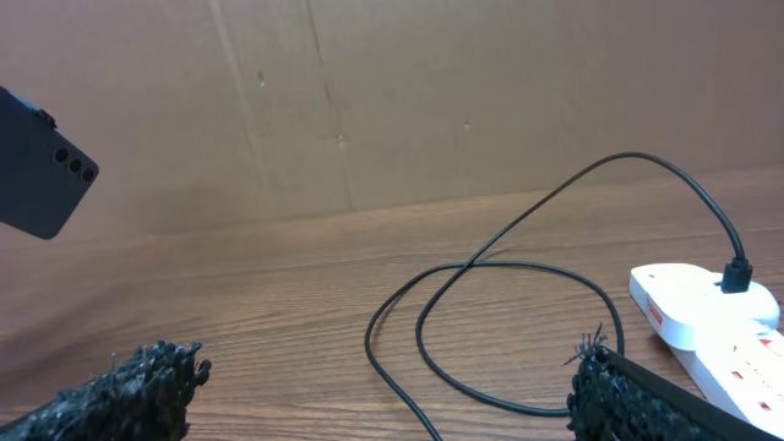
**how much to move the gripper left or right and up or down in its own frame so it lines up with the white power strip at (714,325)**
21.3 centimetres to the right, 10.0 centimetres down

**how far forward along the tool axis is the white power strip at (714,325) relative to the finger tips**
13.6 centimetres

